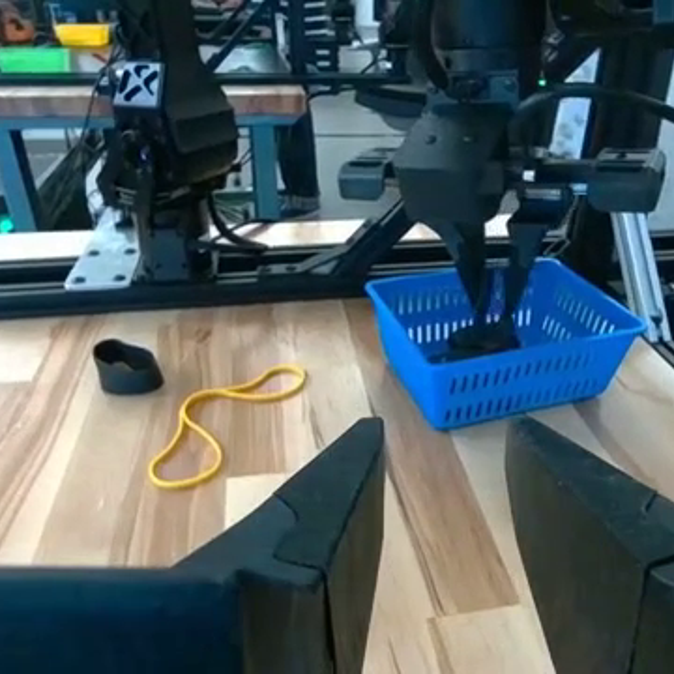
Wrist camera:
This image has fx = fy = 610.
- Relative to the TCP, is the blue basket at [577, 352] off to the right?
A: No
B: Yes
- B
- Determine if the end effector, advanced 58 centimetres along its pointing direction, would still be short of the blue basket at [577, 352].
A: Yes
B: No
- B
